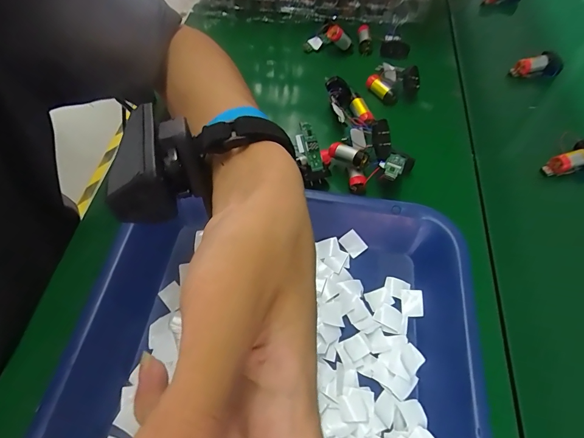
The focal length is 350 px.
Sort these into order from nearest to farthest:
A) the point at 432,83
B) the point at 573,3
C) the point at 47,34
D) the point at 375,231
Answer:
the point at 47,34, the point at 375,231, the point at 432,83, the point at 573,3

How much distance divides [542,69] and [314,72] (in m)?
0.265

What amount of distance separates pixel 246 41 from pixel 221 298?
45.2cm

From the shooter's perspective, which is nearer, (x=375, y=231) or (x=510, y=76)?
(x=375, y=231)

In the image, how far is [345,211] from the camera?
27.8cm

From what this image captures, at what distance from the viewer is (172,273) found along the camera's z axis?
0.878ft

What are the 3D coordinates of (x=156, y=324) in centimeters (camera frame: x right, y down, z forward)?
(-9.6, 7.5, 24.9)

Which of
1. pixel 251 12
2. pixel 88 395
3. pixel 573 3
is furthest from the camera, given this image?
pixel 573 3

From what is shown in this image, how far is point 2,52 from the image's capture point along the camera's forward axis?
20.0cm

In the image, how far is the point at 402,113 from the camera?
1.319 feet

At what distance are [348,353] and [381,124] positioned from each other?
0.187 m

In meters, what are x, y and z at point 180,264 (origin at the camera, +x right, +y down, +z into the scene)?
(-0.087, 0.035, 0.275)

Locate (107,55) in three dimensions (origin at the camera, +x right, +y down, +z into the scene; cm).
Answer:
(-12.3, -10.9, 23.5)

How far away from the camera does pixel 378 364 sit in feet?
0.789

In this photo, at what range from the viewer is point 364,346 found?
9.66 inches

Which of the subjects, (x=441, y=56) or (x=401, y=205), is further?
(x=441, y=56)

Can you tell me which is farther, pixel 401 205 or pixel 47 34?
pixel 401 205

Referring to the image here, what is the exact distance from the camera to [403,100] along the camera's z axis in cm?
38.9

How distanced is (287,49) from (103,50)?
277mm

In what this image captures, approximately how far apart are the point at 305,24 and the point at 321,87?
0.079 metres

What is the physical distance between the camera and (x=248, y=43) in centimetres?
47.3

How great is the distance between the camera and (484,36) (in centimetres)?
56.9

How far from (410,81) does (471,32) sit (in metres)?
0.294
